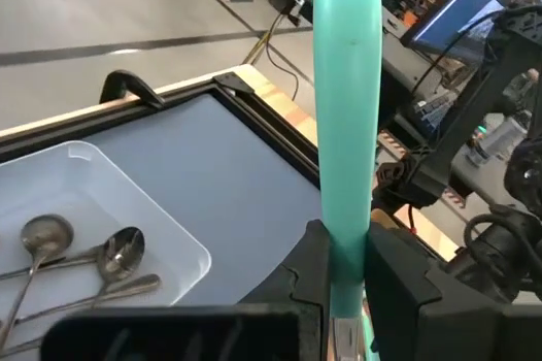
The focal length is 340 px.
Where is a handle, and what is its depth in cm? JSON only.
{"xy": [343, 253], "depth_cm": 9.5}
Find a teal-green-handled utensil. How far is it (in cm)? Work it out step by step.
Position in the image: (346, 113)
Opposite edges: (318, 155), (374, 155)
Apparent size = 374 - 318 = 56 px
True size ≈ 1.4 cm
Depth = focal length * true size / apparent size = 340 * 1.4 / 56 = 8.5 cm
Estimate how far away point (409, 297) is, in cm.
6.4
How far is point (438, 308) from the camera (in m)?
0.057
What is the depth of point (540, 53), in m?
0.410
